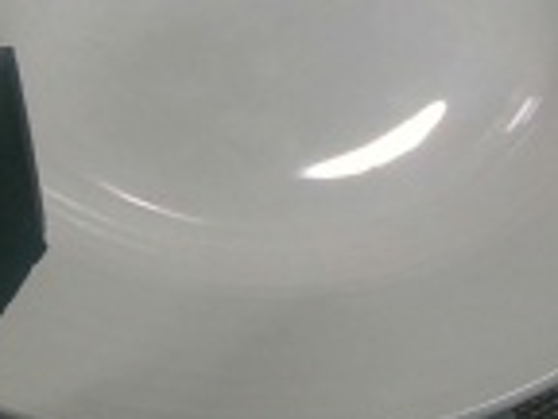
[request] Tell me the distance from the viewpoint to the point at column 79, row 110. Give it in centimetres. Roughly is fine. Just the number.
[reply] 18
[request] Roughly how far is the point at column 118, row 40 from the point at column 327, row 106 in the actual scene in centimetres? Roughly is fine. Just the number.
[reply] 5
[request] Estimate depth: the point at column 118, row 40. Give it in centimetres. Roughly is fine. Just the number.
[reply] 19
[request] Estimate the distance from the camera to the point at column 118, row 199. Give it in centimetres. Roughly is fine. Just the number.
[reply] 18
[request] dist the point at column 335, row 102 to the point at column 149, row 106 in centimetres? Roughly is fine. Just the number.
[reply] 4
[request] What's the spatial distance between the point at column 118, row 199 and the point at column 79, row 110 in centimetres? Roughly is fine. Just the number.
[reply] 2
